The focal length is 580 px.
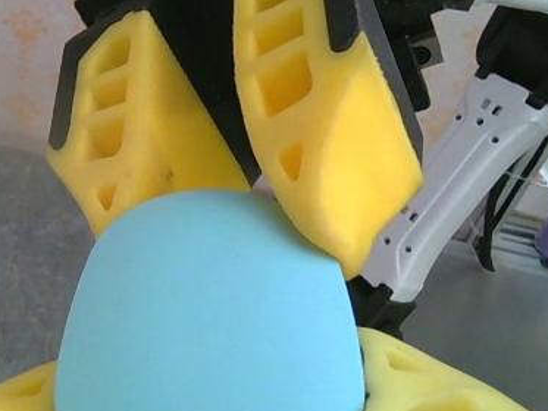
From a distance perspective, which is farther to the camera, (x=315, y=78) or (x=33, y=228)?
(x=33, y=228)

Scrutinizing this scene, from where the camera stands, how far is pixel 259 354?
0.238 feet

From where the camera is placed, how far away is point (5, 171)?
711mm

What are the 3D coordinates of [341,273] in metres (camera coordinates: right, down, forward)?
(0.009, 0.010, 0.085)

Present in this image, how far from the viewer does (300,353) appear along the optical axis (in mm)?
73

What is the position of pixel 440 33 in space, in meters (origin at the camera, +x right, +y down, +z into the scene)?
(0.202, -0.213, 0.726)

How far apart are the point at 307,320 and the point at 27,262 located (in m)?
0.596

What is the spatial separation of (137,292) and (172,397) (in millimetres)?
17

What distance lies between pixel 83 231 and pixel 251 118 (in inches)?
24.06

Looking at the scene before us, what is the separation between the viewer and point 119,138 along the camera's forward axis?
0.395 feet

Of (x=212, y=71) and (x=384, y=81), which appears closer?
(x=384, y=81)

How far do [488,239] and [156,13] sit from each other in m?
0.799

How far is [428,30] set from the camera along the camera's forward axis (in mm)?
163

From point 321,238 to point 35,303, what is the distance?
1.791ft

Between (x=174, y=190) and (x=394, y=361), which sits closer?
(x=394, y=361)

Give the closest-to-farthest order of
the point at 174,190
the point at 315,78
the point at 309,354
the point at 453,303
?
the point at 309,354 < the point at 315,78 < the point at 174,190 < the point at 453,303

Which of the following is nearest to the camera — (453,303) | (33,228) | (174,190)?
(174,190)

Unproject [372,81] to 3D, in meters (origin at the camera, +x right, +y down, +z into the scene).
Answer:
(0.016, -0.021, 0.098)

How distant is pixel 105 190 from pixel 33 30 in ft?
2.298

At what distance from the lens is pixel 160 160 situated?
0.117 m

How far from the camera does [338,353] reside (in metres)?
0.074

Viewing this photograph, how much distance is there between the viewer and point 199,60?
6.19 inches

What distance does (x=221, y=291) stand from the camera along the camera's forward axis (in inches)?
3.13
